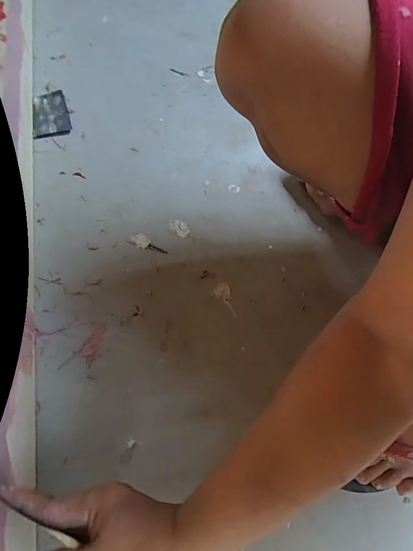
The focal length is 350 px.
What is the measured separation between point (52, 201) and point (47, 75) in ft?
1.001

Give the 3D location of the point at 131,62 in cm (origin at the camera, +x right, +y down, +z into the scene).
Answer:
(-15.5, -44.3, 73.2)

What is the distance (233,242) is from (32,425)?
1.169 ft

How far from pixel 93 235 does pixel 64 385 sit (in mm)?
223

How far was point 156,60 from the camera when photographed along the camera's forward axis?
734 mm

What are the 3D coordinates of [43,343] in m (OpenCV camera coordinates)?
(-0.207, 0.087, 0.449)

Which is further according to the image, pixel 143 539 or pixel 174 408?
pixel 174 408

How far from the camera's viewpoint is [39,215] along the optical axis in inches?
21.30

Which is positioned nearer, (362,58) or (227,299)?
(362,58)

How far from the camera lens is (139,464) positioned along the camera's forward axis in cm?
39.1

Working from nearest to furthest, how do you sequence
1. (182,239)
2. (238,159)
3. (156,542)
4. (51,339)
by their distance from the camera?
1. (156,542)
2. (51,339)
3. (182,239)
4. (238,159)

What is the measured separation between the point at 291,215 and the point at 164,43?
19.05 inches

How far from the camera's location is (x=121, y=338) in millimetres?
460

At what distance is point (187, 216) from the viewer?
1.854 feet

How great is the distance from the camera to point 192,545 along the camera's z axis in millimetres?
235

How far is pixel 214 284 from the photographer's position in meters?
0.505

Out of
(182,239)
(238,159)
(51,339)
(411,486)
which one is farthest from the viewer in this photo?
(238,159)

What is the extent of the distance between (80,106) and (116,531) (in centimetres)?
66.3

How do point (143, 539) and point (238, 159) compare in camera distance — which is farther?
point (238, 159)

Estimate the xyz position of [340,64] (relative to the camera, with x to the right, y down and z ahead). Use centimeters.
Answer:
(9.7, -15.3, 25.6)

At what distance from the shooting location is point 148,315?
479 mm

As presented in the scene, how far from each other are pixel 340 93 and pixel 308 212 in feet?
1.050

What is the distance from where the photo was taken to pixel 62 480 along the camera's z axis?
37.7cm
